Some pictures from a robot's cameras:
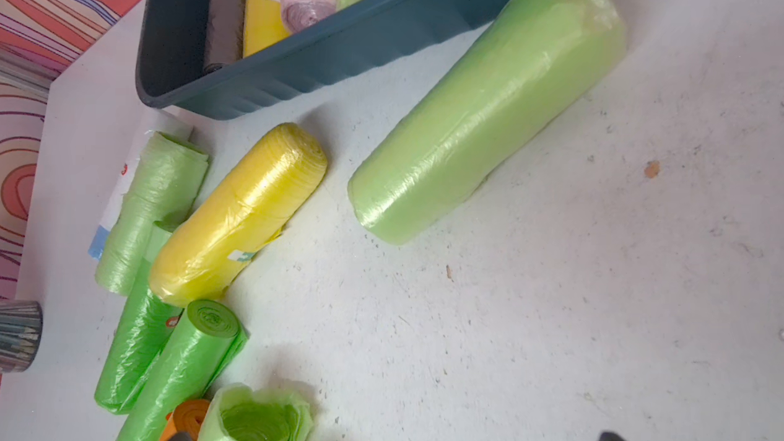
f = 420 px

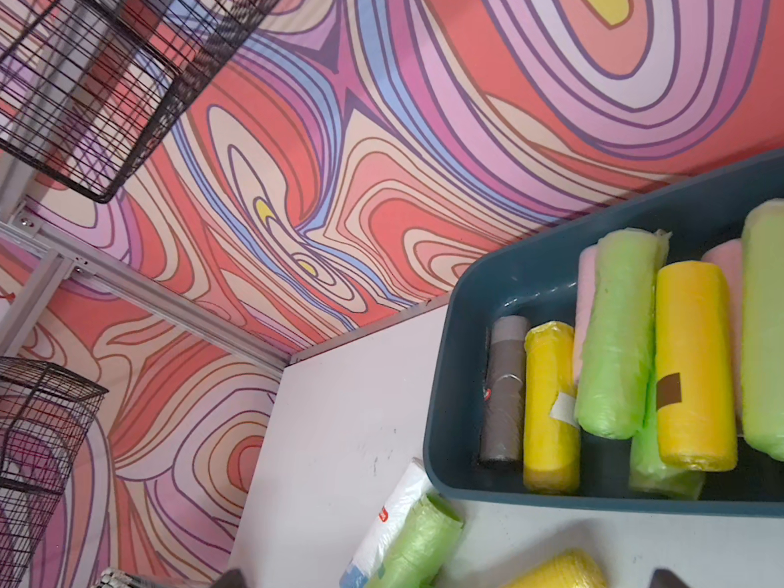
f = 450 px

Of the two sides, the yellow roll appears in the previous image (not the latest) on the left.
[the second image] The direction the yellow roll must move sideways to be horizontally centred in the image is left.
